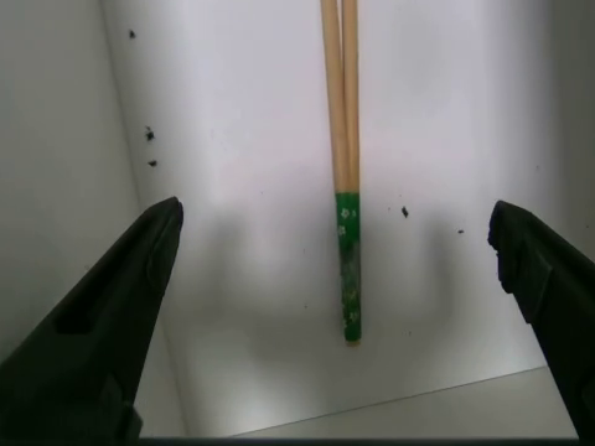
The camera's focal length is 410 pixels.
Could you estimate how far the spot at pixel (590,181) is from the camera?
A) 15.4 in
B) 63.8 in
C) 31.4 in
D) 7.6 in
D
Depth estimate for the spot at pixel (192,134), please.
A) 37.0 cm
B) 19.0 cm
B
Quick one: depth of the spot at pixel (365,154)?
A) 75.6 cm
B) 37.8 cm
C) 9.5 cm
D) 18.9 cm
D
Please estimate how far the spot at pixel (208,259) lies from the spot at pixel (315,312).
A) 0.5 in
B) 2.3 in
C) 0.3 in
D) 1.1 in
B
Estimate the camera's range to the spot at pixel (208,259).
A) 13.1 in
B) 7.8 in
B
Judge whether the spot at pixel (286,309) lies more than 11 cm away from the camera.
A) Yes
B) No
A
